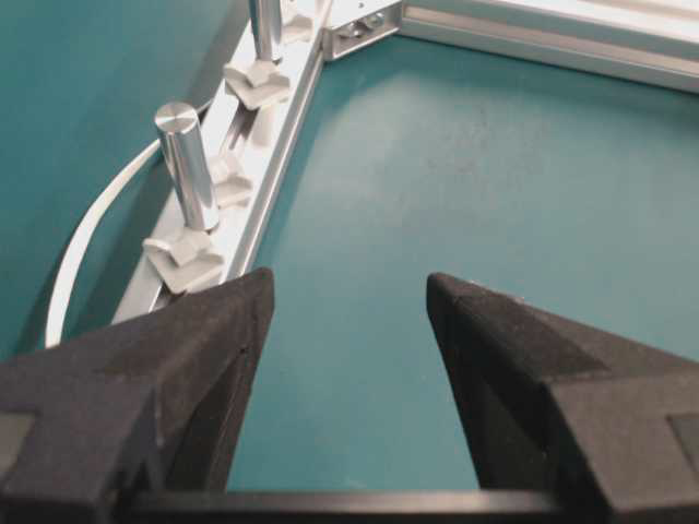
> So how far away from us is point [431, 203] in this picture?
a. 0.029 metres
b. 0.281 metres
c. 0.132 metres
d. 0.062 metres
b
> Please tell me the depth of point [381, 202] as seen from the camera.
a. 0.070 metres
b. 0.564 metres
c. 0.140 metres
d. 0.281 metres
d
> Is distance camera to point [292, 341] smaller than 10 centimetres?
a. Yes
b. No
b
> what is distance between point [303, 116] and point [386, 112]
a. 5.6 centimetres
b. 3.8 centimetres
b
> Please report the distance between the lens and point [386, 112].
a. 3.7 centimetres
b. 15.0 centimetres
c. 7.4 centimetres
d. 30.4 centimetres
d
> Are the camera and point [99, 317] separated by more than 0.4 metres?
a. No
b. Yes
a
